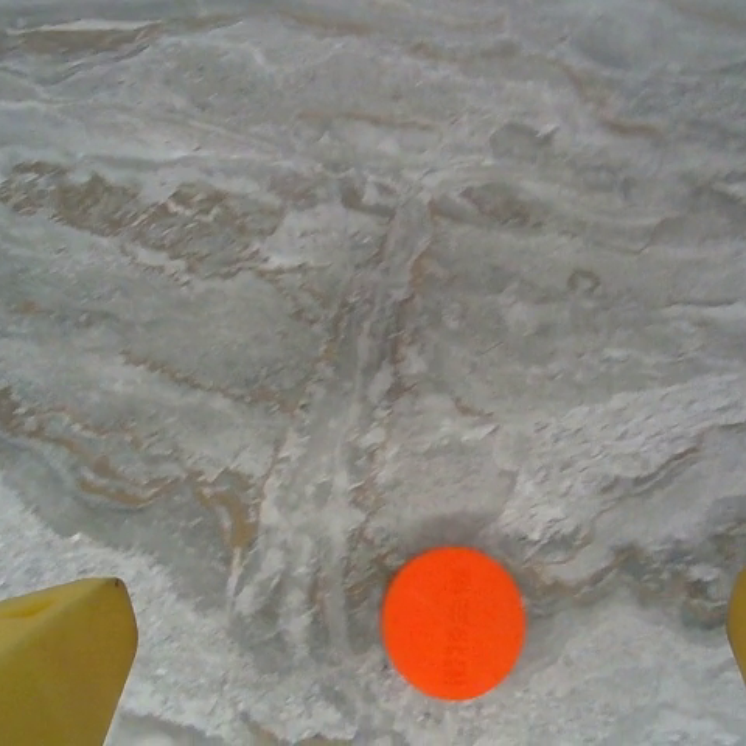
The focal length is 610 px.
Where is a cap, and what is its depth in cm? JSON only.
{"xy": [453, 620], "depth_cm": 21.1}
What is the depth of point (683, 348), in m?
0.270
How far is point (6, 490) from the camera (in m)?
0.226
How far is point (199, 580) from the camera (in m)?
0.223
